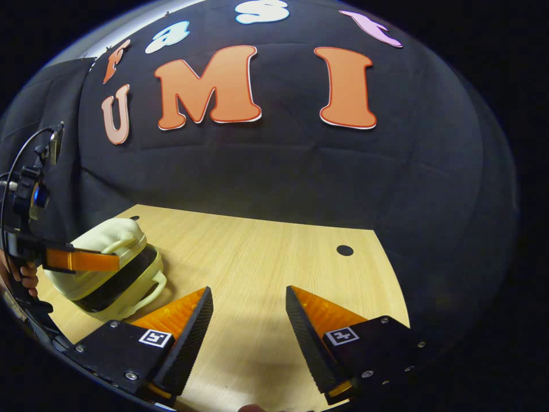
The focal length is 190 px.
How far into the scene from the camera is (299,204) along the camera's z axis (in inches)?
22.84

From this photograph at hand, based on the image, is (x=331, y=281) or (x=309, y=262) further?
(x=309, y=262)

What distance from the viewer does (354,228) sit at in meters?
0.594

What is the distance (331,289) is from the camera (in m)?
0.373

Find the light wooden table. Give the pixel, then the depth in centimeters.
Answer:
(266, 257), 48.1 centimeters

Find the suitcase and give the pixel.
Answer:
[106, 274]

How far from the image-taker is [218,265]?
44.1 cm

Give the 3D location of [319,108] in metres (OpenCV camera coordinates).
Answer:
(0.122, -0.275, 0.393)

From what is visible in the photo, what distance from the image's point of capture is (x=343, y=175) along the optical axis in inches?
19.25

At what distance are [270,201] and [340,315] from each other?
510mm

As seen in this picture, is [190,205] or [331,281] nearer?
[331,281]

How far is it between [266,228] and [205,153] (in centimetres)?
34.0

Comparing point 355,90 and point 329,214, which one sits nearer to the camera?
point 355,90

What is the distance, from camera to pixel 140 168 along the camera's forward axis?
58.2cm

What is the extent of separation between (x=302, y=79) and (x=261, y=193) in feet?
1.333

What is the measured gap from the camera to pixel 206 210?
66.4 centimetres

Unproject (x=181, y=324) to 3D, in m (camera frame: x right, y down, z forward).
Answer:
(-0.051, 0.079, 0.076)

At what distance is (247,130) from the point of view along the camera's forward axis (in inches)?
18.04

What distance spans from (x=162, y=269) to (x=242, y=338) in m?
0.262
